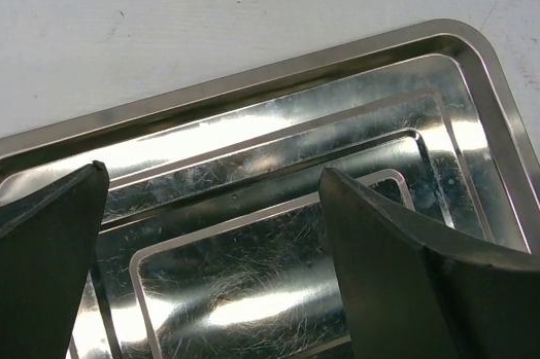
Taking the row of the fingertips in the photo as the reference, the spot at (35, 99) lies above it.
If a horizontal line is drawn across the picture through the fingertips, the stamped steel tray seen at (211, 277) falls below it.
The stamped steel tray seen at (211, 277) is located 11.4 centimeters from the end effector's fingertips.
